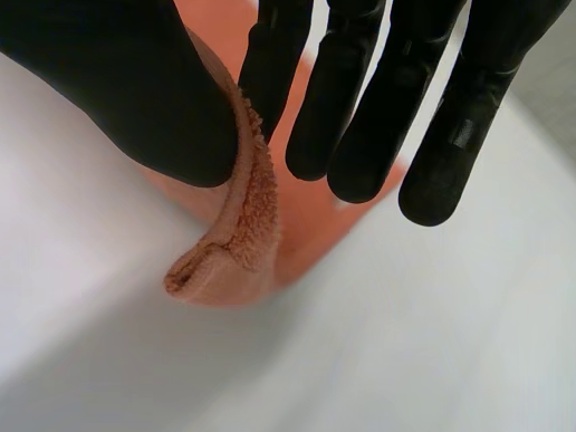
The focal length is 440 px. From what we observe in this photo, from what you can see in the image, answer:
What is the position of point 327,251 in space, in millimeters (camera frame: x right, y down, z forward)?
(31, 28, 344)

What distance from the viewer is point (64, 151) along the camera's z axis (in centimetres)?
27.0

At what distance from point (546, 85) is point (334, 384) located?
573 mm

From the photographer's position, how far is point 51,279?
0.793 ft

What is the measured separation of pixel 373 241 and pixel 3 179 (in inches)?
10.54

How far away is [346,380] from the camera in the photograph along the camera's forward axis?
0.298 m

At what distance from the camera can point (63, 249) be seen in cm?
25.0

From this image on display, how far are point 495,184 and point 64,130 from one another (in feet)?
1.495

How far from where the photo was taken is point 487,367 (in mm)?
368

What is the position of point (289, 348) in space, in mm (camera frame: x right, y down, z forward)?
(1, 87, 289)

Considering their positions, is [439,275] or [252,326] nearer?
[252,326]

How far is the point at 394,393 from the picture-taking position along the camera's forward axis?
12.27 inches

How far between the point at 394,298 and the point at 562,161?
0.466 meters

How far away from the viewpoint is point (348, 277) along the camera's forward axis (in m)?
0.342

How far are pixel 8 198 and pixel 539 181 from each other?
59.7 centimetres

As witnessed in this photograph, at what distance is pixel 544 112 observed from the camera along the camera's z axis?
65.1 centimetres

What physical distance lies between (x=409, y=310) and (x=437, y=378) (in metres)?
0.054

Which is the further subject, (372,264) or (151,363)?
(372,264)

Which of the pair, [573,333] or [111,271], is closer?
[111,271]

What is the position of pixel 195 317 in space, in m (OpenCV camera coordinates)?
(-0.056, 0.062, 0.270)

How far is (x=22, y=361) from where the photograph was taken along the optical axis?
22.2cm
